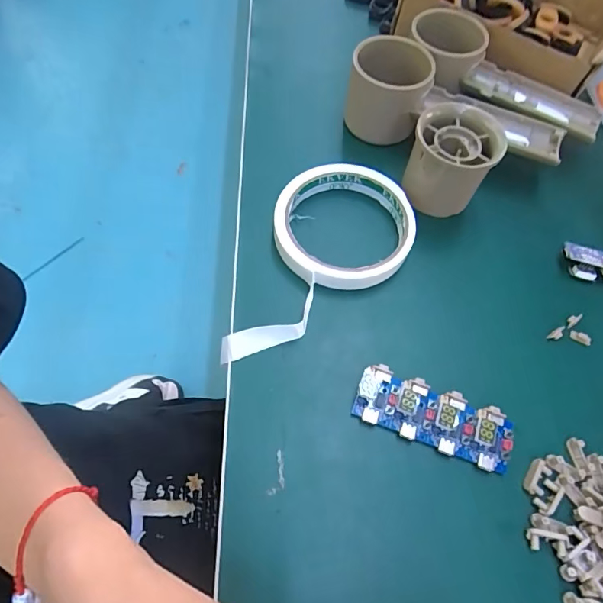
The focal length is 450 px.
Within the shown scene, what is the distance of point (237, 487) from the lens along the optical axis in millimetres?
228

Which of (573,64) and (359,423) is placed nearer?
(359,423)

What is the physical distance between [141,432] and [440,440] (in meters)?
0.287

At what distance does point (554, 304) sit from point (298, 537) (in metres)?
0.212

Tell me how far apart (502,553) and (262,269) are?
0.211m

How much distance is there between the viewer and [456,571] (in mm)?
219

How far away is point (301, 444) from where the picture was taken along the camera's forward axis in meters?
0.240

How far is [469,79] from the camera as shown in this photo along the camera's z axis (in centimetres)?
34.1

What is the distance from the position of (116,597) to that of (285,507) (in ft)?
0.294

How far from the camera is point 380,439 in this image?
24.6cm

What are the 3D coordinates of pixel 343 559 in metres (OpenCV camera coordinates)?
(0.020, 0.126, 0.218)

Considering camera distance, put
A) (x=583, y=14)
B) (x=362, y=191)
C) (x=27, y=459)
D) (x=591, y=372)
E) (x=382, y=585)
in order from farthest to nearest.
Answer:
1. (x=583, y=14)
2. (x=362, y=191)
3. (x=591, y=372)
4. (x=27, y=459)
5. (x=382, y=585)

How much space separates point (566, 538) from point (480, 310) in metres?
0.130

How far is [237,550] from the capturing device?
21.4 centimetres

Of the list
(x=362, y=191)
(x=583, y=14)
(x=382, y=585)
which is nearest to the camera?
(x=382, y=585)

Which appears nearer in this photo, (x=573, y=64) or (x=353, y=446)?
(x=353, y=446)

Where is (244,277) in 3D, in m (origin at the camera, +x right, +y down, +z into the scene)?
(-0.039, -0.016, 0.305)

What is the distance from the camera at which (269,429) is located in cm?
24.2

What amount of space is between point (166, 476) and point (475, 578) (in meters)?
0.267

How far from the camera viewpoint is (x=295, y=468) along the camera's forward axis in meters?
0.235

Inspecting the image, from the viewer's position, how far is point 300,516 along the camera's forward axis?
0.225m

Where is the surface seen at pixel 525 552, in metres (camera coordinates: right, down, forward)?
(0.112, 0.126, 0.223)
